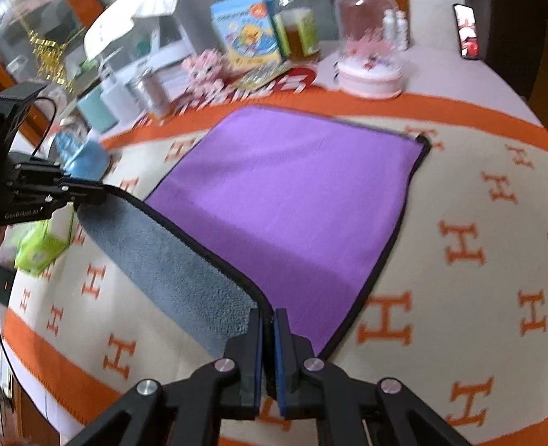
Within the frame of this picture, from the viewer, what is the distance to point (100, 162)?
0.374 meters

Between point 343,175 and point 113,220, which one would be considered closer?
point 113,220

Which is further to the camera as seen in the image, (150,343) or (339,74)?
(339,74)

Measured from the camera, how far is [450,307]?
0.551 feet

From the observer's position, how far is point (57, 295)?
0.278 meters

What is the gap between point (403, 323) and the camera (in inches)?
6.82

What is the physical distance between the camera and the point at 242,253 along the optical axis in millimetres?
235

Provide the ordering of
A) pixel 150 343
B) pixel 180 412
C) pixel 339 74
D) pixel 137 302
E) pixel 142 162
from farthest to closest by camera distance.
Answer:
pixel 142 162, pixel 339 74, pixel 137 302, pixel 150 343, pixel 180 412

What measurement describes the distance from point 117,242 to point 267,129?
0.232 meters

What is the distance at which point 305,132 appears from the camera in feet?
0.993

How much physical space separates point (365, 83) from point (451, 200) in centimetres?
20.9

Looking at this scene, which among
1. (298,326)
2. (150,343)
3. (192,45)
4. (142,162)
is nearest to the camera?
(298,326)

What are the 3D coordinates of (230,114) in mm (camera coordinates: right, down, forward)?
(-67, -173, 367)

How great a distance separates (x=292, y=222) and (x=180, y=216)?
0.437ft

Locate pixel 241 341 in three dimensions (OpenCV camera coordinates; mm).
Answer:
(-13, 47, 92)

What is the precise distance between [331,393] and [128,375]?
24.4 centimetres

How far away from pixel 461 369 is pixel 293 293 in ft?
0.550

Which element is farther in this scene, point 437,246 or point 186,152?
point 186,152

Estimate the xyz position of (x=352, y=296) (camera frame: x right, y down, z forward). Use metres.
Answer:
(0.065, 0.059, 0.191)

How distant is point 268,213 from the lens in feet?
0.825

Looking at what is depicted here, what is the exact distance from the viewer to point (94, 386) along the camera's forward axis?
0.628 ft

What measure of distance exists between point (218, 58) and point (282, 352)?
511 mm

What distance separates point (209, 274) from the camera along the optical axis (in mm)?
154
